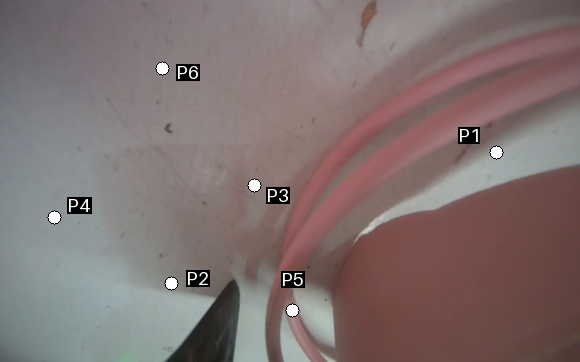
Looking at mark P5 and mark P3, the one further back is mark P5.
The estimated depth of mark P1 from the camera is 75 millimetres.
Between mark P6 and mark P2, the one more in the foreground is mark P6.
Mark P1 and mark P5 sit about 107 millimetres from each other.
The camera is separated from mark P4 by 78 millimetres.
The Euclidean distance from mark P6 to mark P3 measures 45 millimetres.
